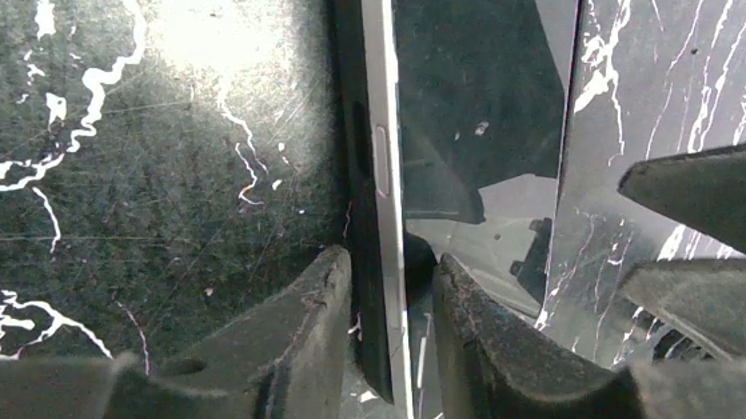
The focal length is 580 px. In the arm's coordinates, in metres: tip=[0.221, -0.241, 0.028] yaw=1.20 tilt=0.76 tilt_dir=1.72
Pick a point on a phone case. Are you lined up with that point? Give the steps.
Phone case: at (367, 255)
Where the gripper would land if lowered vertically: (388, 262)
Gap right in the image: about -0.004 m
Gap up in the image: about 0.002 m
Image right, in the arm's axes = (cos(yaw), sin(yaw)) = (cos(1.20), sin(1.20)) = (0.362, 0.932)
Image up, in the arm's axes = (-sin(yaw), cos(yaw)) = (-0.932, 0.362)
Move = gap right * image right + gap up * image up = -0.004 * (0.362, 0.932) + 0.002 * (-0.932, 0.362) = (-0.003, -0.003) m
New position = tip + move = (0.221, -0.241) + (-0.003, -0.003) = (0.218, -0.244) m
Distance to move = sqrt((-0.003)^2 + (-0.003)^2) = 0.004 m
Lined up (within 0.02 m)? 0.004 < 0.02, so yes
